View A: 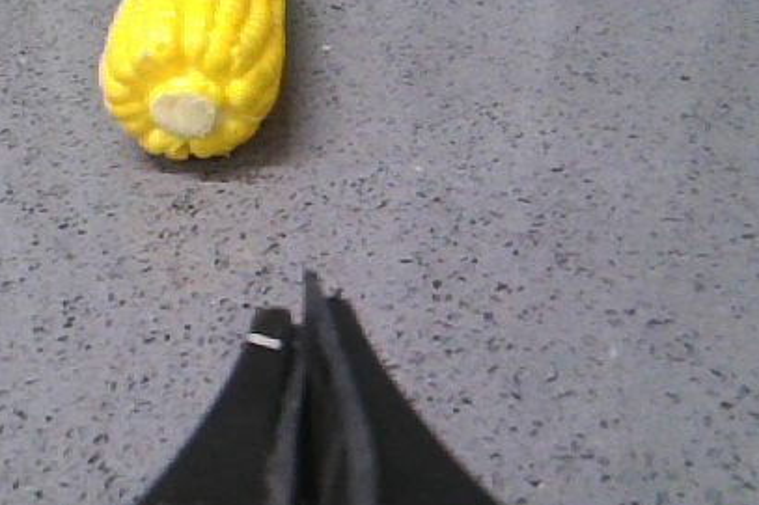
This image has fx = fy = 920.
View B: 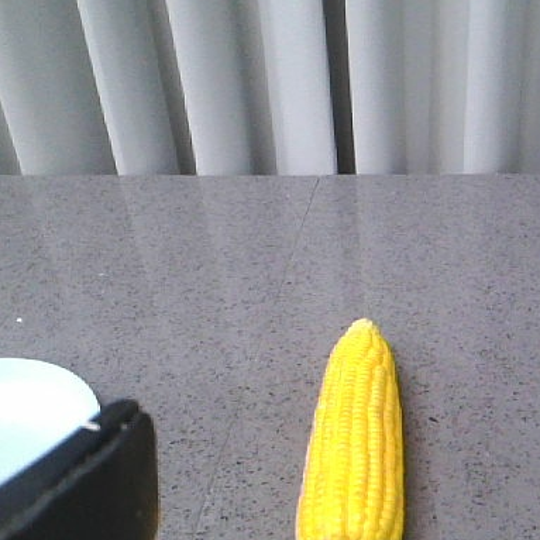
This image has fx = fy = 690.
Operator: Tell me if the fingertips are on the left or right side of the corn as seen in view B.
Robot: right
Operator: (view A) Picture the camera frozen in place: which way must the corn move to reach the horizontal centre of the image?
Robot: right
